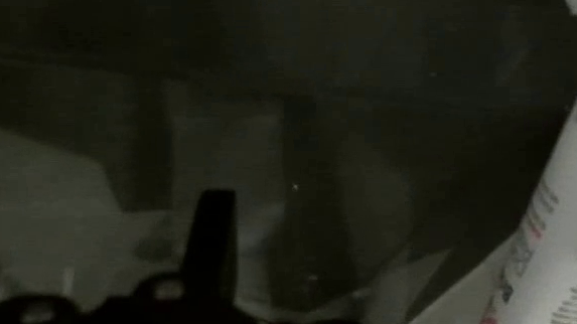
What's the camera depth reading for the spot at pixel (431,305)? [metres] Reply in plain English.
Around 0.26 meters.
I'm trying to figure out if the spot at pixel (91,309) or the spot at pixel (554,48) is closer to the camera. Which? Reply in plain English.
I'd say the spot at pixel (554,48).
Checking: how far is the spot at pixel (110,174) from my camera right now? [metres] Reply in plain English.
The camera is 0.17 meters from the spot at pixel (110,174).
Can you tell me whether the spot at pixel (278,182) or the spot at pixel (374,292) is closer to the camera? Reply in plain English.
Closer: the spot at pixel (278,182)
Can you measure the spot at pixel (570,277) to the spot at pixel (278,182)? [metres] Reply in plain English.
It's about 0.07 meters.
Please report the distance between the lens and the spot at pixel (570,277). [metres] Reply in plain English.
The depth is 0.17 meters.
